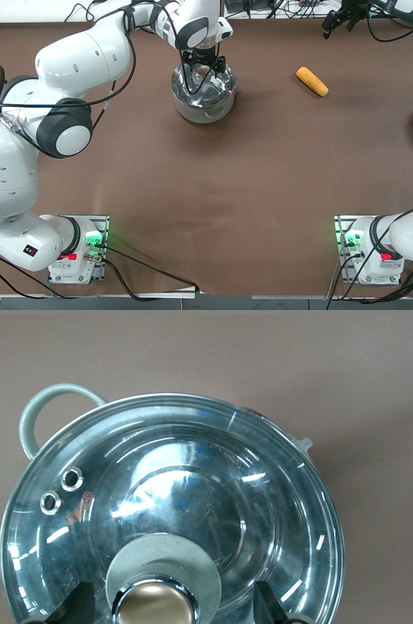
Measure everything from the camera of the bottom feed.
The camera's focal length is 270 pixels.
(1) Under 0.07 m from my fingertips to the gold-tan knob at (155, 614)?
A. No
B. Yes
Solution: B. Yes
